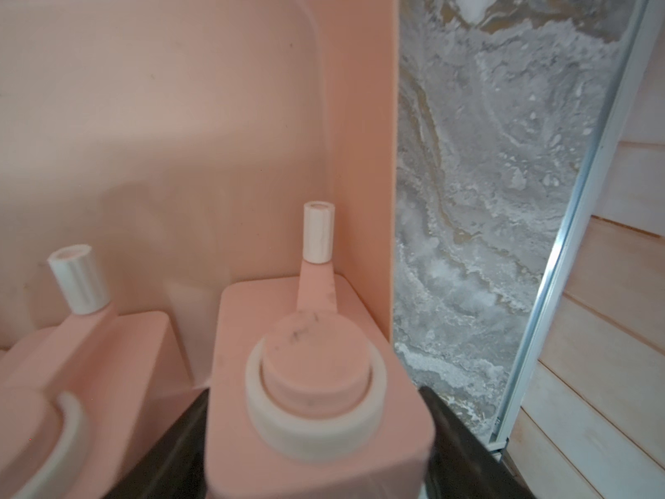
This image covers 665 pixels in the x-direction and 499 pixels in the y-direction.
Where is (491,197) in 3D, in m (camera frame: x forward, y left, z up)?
(0.138, -0.076, 0.023)

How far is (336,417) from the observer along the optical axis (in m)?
0.061

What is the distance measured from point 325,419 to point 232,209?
3.10 inches

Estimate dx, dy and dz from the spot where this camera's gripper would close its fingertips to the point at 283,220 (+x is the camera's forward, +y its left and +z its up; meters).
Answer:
(0.020, 0.017, 0.061)

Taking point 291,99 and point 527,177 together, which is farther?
point 527,177

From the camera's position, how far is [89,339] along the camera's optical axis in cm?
8.7

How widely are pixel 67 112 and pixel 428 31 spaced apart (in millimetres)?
126

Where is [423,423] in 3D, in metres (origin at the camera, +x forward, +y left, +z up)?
(0.068, -0.021, -0.039)

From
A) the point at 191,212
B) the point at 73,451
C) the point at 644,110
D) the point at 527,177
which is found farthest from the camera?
the point at 644,110

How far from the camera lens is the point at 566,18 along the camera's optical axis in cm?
11.3

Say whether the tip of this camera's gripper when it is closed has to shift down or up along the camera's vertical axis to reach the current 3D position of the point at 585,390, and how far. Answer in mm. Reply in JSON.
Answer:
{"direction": "down", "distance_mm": 60}

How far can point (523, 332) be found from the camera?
0.183 m

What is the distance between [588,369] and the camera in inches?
9.48

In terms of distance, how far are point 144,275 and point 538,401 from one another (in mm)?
358

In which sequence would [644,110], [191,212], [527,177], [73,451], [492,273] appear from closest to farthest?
[73,451] < [191,212] < [527,177] < [492,273] < [644,110]

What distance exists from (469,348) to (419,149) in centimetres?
12.3

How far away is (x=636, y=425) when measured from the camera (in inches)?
8.48

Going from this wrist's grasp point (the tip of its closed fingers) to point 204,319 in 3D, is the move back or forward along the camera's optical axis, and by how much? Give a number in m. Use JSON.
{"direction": "forward", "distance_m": 0.029}

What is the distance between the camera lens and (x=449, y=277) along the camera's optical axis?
15.3 cm

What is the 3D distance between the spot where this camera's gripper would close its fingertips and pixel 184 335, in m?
0.072

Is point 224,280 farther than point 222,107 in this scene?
Yes

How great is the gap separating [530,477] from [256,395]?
1.286 feet

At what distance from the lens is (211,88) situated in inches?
3.62

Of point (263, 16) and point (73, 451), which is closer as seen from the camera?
point (73, 451)

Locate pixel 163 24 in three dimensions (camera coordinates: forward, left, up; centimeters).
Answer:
(8.2, 5.2, 6.4)

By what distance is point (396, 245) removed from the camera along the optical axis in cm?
13.7
